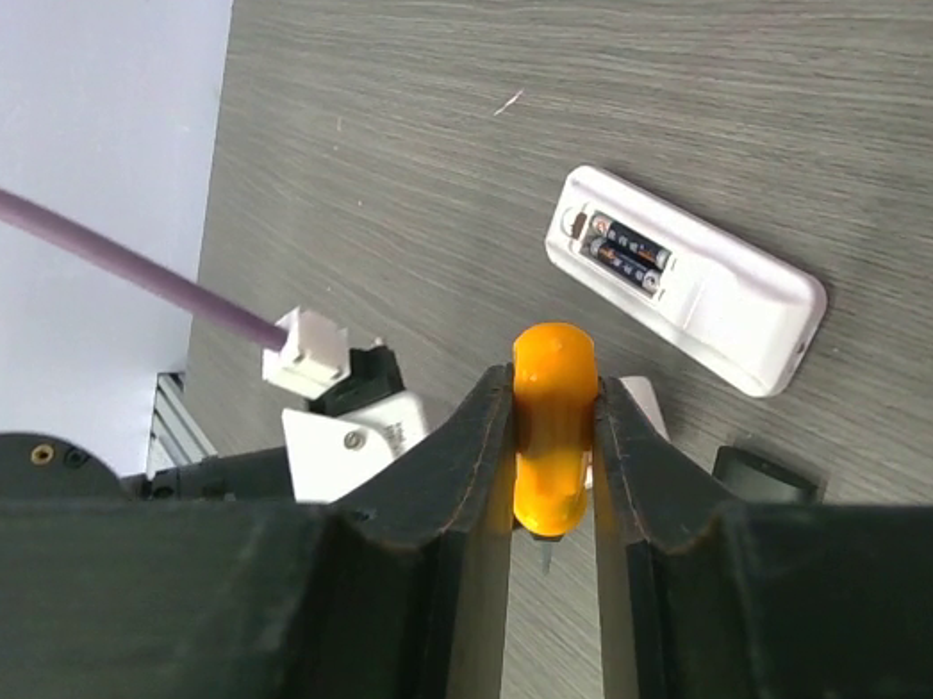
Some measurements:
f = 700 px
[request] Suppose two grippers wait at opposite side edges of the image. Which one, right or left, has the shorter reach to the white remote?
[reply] right
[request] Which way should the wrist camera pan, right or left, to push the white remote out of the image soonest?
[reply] left
